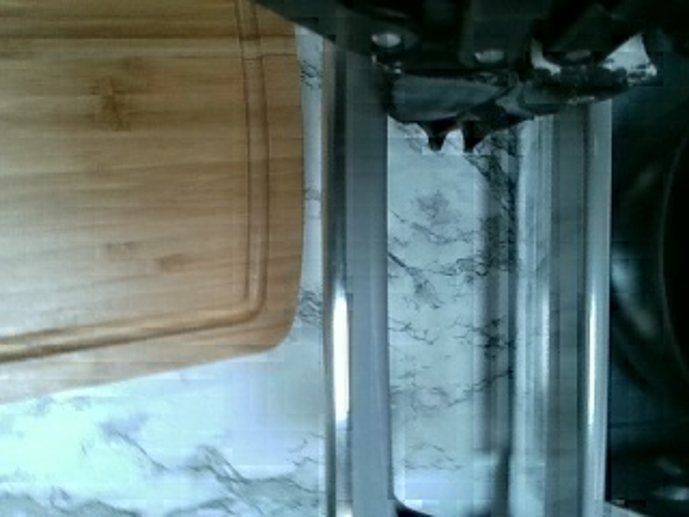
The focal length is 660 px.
Of the spot at pixel x=100, y=371 and the spot at pixel x=511, y=403, which sits deeper in the scene? Answer in a sentence. -> The spot at pixel x=511, y=403, it's more distant.
Of the spot at pixel x=255, y=190 and the spot at pixel x=489, y=362, which sits deeper in the scene? Answer in a sentence. -> The spot at pixel x=489, y=362, it's more distant.
Of the spot at pixel x=649, y=451 and the spot at pixel x=259, y=287, which sits deeper in the scene? Answer in a sentence. -> The spot at pixel x=649, y=451, it's more distant.
Straight-line distance, the spot at pixel x=511, y=403 to the spot at pixel x=259, y=287? Tell me briefly. -> roughly 15.6 centimeters
Report the point-to-point distance between the spot at pixel x=649, y=451 and the spot at pixel x=100, y=371. Tell me briefly. -> Around 26.1 centimeters, point to point.
From the viewpoint of this shot, is the spot at pixel x=263, y=442 under 10 centimeters away? -> no
